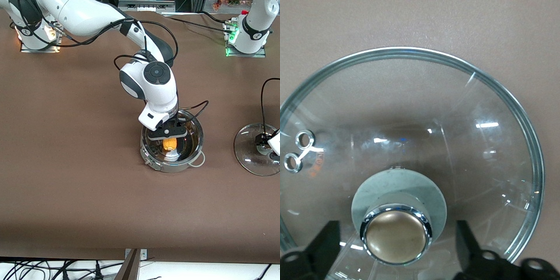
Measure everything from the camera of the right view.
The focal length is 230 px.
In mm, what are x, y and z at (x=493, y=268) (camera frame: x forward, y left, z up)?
(100, -32, -57)

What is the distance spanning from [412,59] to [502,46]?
0.070 meters

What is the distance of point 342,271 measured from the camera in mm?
212

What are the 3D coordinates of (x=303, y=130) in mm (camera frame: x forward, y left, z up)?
(183, 96, 8)

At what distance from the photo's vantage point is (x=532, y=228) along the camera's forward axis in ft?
0.669

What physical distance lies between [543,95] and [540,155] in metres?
0.050

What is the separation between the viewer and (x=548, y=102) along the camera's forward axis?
0.187 metres

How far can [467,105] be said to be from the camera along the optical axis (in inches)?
7.26

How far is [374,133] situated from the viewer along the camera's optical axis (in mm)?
186

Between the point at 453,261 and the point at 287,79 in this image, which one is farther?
the point at 453,261

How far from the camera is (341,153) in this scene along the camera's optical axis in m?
0.188

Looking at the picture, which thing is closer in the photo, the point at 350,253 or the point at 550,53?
the point at 550,53

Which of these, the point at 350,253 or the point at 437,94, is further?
the point at 350,253

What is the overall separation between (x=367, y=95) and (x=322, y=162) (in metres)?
0.069

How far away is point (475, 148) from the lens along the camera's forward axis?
7.55 inches

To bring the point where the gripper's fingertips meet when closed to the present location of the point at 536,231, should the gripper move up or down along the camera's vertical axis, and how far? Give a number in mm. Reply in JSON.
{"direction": "down", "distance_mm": 21}

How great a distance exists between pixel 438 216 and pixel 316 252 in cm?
8.1

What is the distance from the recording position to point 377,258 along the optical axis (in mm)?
138

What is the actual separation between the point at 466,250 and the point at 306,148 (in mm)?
147

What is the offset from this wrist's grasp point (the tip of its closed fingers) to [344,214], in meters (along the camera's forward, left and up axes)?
(0.037, 0.052, -0.003)

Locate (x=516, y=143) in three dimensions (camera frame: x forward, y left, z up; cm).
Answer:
(19.2, -8.1, -0.3)

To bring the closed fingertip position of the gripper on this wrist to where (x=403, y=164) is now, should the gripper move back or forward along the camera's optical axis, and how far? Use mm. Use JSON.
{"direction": "forward", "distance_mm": 29}

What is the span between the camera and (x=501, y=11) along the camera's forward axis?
171 millimetres

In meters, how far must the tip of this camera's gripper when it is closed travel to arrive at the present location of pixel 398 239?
0.028

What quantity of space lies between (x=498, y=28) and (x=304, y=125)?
171mm
